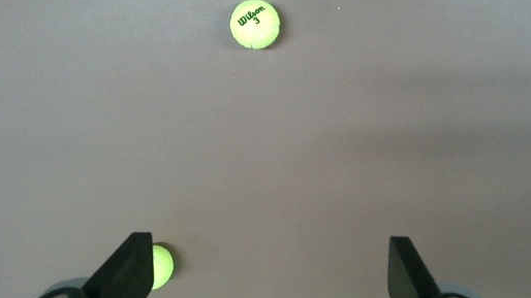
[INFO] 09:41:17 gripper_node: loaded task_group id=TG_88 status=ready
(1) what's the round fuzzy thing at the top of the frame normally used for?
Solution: It's a tennis ball, normally used for playing tennis.
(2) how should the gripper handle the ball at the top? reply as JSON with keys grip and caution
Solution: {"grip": "close the fingers on opposite sides, around its middle", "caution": "it can roll away if nudged, so approach slowly"}
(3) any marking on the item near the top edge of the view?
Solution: Yes, it has "Wilson" printed in black with a number 3 below it.
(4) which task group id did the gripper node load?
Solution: The gripper node loaded task group TG_88.
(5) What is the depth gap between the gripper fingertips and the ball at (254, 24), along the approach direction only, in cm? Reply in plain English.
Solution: Around 38.7 cm to go.
